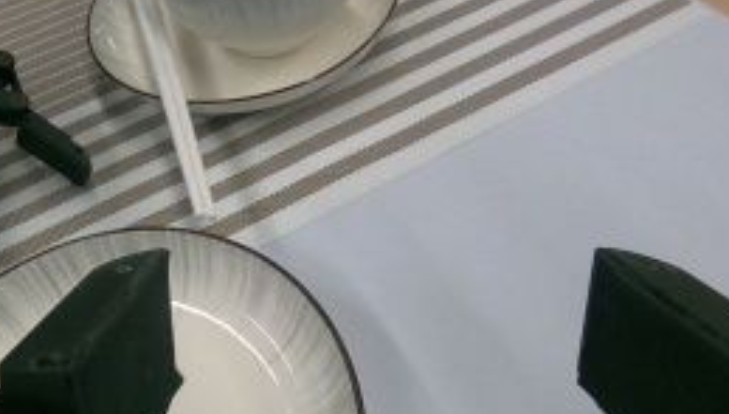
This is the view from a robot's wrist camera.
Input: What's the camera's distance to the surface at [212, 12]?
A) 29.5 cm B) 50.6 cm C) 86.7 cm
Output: A) 29.5 cm
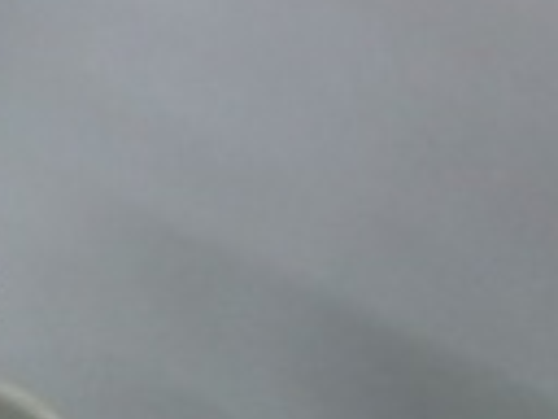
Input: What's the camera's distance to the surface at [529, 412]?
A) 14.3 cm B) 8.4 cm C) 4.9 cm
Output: A) 14.3 cm
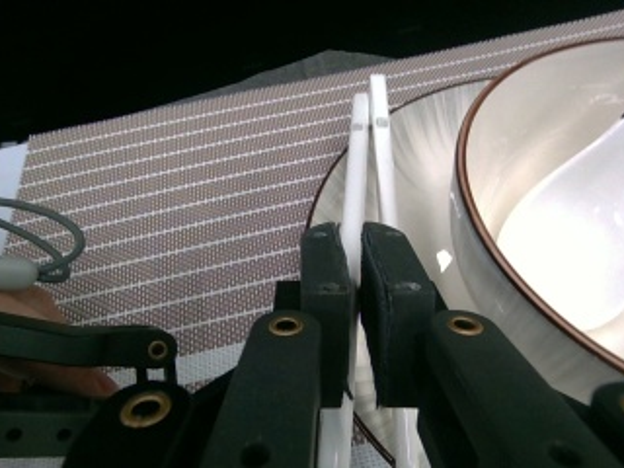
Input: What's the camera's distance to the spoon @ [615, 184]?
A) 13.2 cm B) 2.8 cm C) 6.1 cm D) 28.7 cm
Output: A) 13.2 cm
